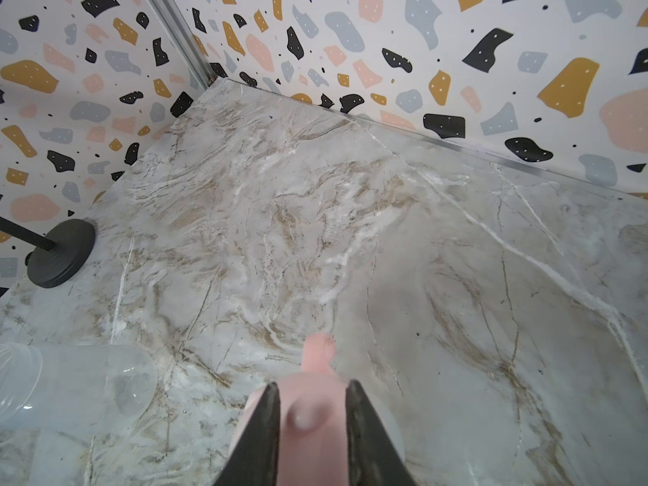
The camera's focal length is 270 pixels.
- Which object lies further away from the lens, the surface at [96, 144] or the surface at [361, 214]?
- the surface at [96, 144]
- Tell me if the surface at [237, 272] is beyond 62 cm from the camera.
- no
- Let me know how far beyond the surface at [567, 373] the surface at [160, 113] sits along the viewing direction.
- 34.4 cm
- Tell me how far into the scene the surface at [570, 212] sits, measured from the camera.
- 29.0 cm
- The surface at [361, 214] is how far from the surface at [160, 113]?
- 51.9 cm
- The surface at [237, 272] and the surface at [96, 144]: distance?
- 42.6 cm
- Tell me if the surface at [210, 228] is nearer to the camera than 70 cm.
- yes
